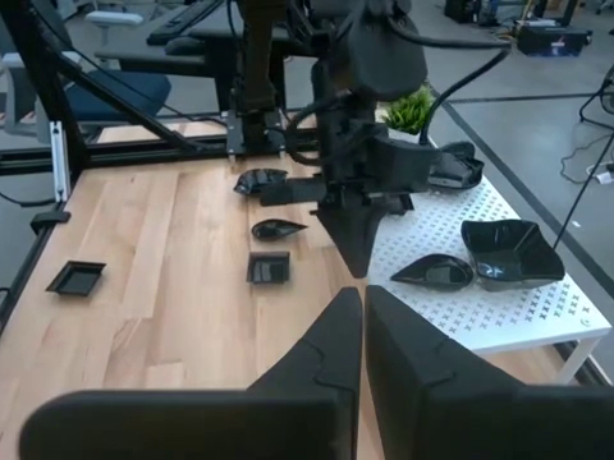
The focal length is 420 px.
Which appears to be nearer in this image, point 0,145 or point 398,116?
point 398,116

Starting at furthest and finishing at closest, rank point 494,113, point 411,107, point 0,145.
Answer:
1. point 494,113
2. point 0,145
3. point 411,107

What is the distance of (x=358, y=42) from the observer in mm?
309

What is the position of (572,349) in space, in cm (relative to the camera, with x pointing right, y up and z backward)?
(31.3, -14.1, -47.0)

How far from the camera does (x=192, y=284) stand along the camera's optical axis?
62.2 cm

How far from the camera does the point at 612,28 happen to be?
4.647 metres

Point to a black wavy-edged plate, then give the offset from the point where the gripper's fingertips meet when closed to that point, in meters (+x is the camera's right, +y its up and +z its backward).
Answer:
(511, 251), offset (0.203, -0.003, -0.324)

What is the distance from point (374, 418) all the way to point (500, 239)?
24.8cm

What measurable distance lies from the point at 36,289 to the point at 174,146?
15.49 inches

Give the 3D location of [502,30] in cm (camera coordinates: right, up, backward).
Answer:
(215.6, 220.9, -446.3)

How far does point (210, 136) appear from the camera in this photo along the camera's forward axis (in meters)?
0.934

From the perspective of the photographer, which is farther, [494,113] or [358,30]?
[494,113]

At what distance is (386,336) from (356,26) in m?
0.288

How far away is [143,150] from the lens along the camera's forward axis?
89.7 centimetres

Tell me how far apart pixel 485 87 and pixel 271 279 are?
3412 millimetres

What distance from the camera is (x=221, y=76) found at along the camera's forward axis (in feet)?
3.968

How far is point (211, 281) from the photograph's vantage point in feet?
2.054

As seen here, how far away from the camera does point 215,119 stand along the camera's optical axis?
101.5 cm
